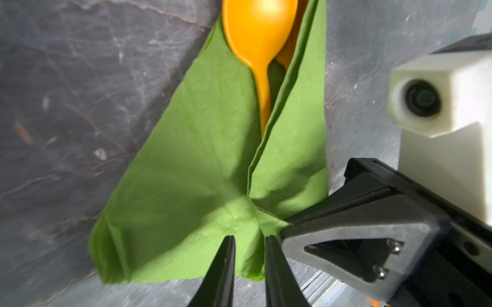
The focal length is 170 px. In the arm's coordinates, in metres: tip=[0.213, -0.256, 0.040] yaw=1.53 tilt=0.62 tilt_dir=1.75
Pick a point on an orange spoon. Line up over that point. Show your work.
Orange spoon: at (258, 21)
Spot straight below the gripper: (224, 219)
Offset right in the image ≈ 0.021 m
Offset up in the image ≈ 0.106 m
Image right, in the arm's axes = (cos(yaw), sin(yaw)) = (cos(1.53), sin(1.53)) = (0.041, 0.999)
Image up, in the arm's axes = (-sin(yaw), cos(yaw)) = (-0.999, 0.041)
Move = offset right × image right + offset up × image up = 0.021 × (0.041, 0.999) + 0.106 × (-0.999, 0.041) = (-0.105, 0.025) m
New position = tip + move = (0.213, -0.256) + (-0.105, 0.025) = (0.108, -0.231) m
Length of the move = √((-0.105)² + 0.025²) = 0.108 m
Lined up before the move (within 0.02 m)? 0.108 ≥ 0.02, so no
